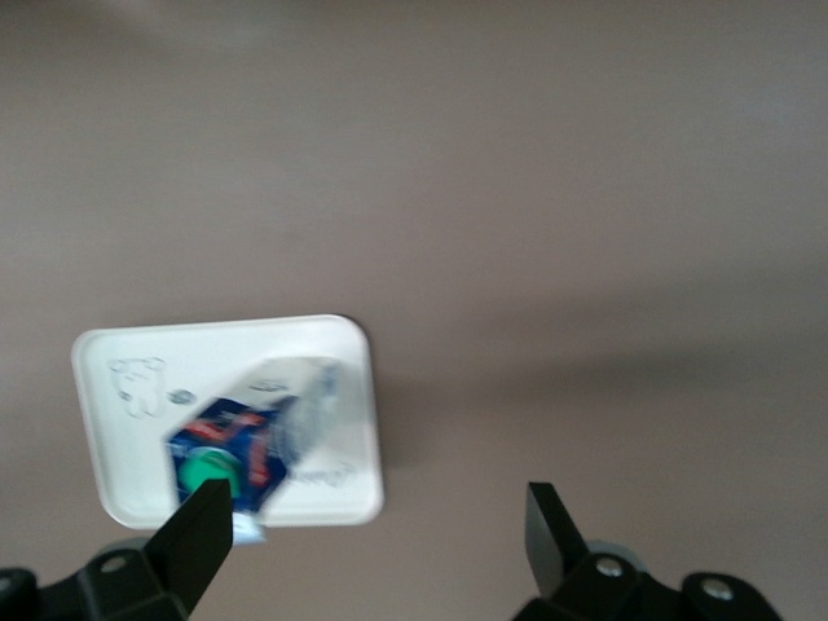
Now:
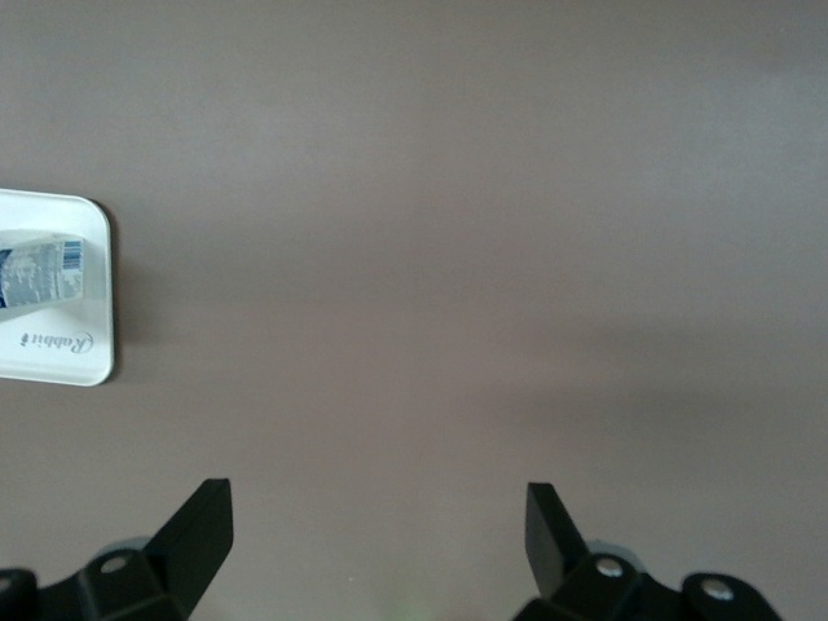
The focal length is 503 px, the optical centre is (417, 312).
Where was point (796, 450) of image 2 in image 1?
out of view
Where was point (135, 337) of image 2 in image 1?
[399, 458]
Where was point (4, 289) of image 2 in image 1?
[293, 440]
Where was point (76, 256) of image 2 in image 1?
[333, 382]
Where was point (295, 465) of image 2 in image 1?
hidden
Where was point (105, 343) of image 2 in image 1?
[368, 471]
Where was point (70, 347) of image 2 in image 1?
[326, 481]
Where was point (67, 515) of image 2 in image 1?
out of view
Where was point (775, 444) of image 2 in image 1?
out of view
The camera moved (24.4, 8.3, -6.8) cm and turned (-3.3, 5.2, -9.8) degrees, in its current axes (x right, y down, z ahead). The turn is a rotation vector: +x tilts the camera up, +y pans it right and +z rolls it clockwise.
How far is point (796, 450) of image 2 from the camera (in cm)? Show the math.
Match in image 1: out of view, so can't triangulate
Estimated depth ≈ 57.7 cm
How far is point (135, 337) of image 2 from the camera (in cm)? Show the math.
Match in image 1: (399, 458)
Lens distortion: small
Corrected for the turn = (399, 458) rotated by (3.3, -5.2, 9.8) degrees = (332, 419)
Shift in x = 332 - 135 = 197 px
Pixels from centre = 332 - 417 = -85 px
Depth = (focal length · move right - pixels from centre · move ahead) / shift = (503 · 24.4 - (-85) · (-6.8)) / 197 = (12273.2 - 578) / 197 = 11695.2 / 197 = 59.4 cm
